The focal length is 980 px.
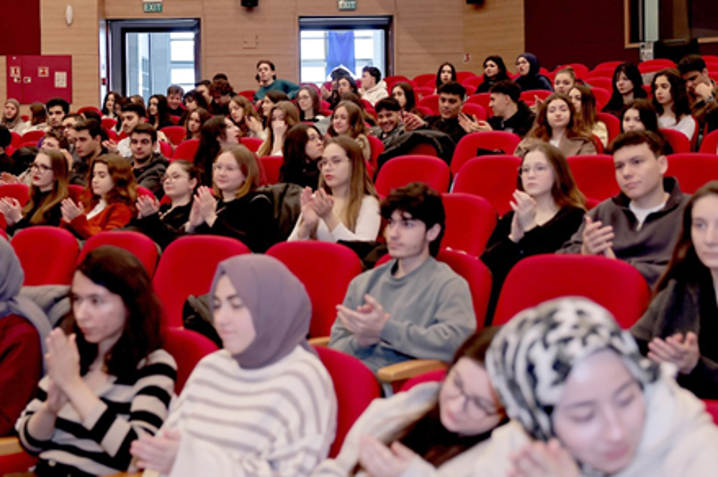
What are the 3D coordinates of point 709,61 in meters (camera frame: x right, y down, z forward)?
(3.14, -1.59, 8.79)

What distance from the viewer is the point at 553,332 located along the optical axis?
121 centimetres

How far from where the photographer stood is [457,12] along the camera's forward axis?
39.4 feet

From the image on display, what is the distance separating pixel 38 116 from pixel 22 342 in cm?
635

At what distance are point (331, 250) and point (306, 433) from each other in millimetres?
1193

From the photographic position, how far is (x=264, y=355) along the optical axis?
201cm

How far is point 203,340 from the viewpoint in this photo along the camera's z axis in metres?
2.35

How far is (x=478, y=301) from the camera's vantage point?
290cm

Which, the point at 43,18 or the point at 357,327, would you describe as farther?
the point at 43,18

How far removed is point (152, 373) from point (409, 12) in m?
10.2

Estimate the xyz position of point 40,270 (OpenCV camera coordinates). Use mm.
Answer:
(-1205, 121, 3657)

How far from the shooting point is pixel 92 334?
2.22 m

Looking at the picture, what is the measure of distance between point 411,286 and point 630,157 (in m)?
0.89

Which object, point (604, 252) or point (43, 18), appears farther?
point (43, 18)

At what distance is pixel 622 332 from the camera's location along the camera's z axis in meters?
1.24

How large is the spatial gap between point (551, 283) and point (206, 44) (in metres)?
9.63

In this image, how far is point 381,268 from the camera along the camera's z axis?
114 inches

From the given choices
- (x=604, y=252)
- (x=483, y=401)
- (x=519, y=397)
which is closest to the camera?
(x=519, y=397)

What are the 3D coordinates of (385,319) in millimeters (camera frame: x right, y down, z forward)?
(66, 206, 2518)

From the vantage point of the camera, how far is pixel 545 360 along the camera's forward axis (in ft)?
3.95

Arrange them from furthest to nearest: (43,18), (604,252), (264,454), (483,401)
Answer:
(43,18) > (604,252) > (264,454) > (483,401)

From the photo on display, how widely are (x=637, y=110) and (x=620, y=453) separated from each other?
11.8ft

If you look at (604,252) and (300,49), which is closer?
(604,252)
